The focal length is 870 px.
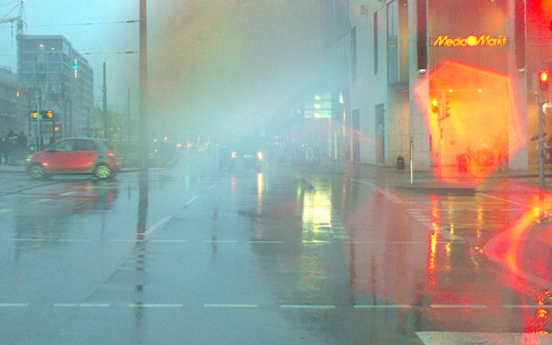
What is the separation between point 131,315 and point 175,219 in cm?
836

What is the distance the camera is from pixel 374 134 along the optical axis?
54861 mm

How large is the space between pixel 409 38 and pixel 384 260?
1613 cm

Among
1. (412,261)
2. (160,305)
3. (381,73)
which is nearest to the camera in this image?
(160,305)

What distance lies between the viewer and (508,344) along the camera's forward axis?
6720 millimetres

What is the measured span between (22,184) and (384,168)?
25790 mm

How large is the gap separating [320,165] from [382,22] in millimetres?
10027

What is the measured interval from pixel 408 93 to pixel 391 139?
279cm

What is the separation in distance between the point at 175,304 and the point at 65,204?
2582 centimetres

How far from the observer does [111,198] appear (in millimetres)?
32808

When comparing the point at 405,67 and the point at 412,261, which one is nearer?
the point at 412,261

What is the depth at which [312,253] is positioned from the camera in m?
56.9

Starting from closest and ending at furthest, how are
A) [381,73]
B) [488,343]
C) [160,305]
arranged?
[488,343]
[160,305]
[381,73]

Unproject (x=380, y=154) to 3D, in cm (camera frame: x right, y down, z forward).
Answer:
(652, -110, 5460)

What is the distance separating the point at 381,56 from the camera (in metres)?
52.6

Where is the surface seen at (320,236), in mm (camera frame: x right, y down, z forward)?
(2858, 3992, 57076)

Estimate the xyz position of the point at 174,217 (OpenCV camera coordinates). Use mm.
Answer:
(-1912, 806, 16437)

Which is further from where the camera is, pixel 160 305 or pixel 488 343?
pixel 160 305

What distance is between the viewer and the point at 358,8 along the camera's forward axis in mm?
59330

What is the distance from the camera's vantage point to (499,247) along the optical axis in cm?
1270

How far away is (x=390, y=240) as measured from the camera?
169ft

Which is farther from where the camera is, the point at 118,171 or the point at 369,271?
the point at 369,271

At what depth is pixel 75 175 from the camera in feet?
108
